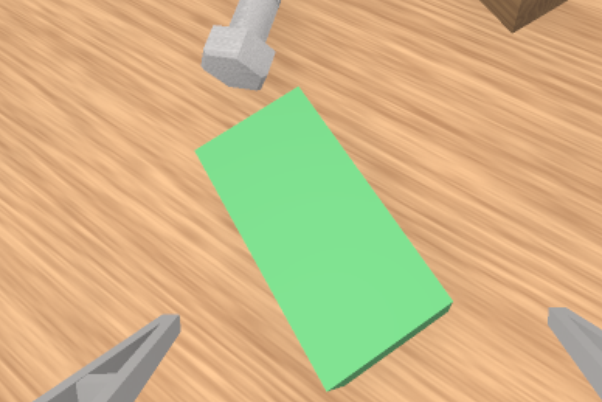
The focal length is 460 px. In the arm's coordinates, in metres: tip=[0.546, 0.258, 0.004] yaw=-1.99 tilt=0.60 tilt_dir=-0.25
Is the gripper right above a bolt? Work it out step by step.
Bolt: at (253, 17)
Spot straight below the gripper: (382, 331)
Offset right in the picture ≈ -0.060 m
Offset up in the picture ≈ 0.149 m
Picture right, in the arm's axes = (cos(yaw), sin(yaw)) = (cos(-1.99), sin(-1.99)) = (-0.407, -0.913)
Picture up, in the arm's axes = (-sin(yaw), cos(yaw)) = (0.913, -0.407)
Move = offset right × picture right + offset up × picture up = -0.060 × (-0.407, -0.913) + 0.149 × (0.913, -0.407) = (0.160, -0.006) m
New position = tip + move = (0.546, 0.258) + (0.160, -0.006) = (0.706, 0.252) m
Length of the move = √(0.160² + (-0.006)²) = 0.160 m
Lined up (within 0.02 m)? 0.160 ≥ 0.02, so no
